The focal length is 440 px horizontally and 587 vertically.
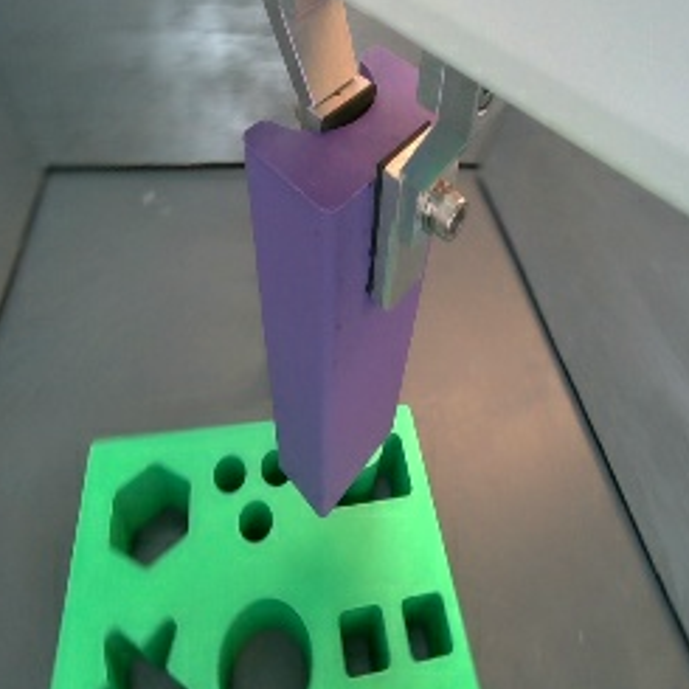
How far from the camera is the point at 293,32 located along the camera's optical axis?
0.376ft

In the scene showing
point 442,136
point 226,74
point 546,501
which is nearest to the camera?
point 442,136

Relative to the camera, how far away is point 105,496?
0.282 m

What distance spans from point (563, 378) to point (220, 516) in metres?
0.341

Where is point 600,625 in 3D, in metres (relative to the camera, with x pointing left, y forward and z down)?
(-0.188, 0.325, 0.155)

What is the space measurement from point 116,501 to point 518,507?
12.01 inches

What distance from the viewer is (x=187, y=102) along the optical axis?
521 millimetres

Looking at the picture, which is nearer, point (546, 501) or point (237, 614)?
point (237, 614)

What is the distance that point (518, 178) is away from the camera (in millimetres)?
546

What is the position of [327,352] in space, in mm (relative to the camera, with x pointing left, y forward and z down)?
(6, 152, 2)

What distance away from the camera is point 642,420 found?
382 mm

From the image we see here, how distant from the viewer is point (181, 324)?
0.421 m

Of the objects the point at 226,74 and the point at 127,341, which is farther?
the point at 226,74

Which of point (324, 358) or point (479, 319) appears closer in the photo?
point (324, 358)

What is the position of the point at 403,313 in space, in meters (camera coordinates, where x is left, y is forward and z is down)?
(-0.025, 0.186, -0.010)

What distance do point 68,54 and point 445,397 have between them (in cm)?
48.8

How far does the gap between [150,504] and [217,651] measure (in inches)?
4.19

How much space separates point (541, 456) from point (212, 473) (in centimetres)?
28.0

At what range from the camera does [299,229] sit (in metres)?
0.122

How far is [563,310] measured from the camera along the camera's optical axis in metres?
0.460

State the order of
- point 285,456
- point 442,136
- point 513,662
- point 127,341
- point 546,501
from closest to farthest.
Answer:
1. point 442,136
2. point 285,456
3. point 513,662
4. point 546,501
5. point 127,341

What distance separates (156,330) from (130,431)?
0.084 m

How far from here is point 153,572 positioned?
0.861 feet
